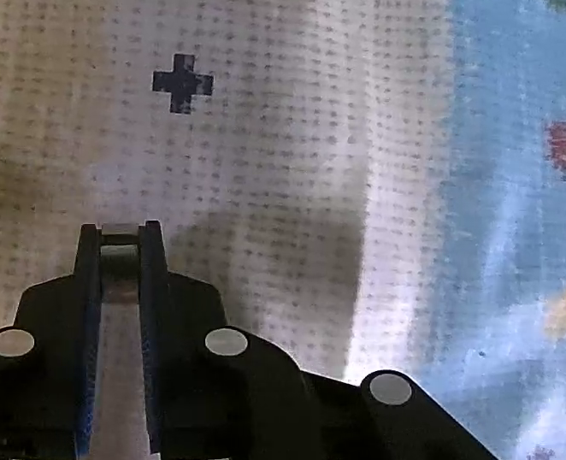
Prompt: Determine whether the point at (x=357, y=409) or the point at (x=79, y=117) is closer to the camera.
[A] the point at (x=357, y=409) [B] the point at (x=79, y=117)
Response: A

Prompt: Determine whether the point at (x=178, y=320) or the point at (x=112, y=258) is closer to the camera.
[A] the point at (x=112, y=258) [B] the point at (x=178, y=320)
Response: B

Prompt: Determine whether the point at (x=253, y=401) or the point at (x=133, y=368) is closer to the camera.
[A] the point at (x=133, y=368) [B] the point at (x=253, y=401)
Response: B

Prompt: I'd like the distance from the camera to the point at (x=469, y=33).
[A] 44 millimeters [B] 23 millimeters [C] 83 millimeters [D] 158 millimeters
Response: D

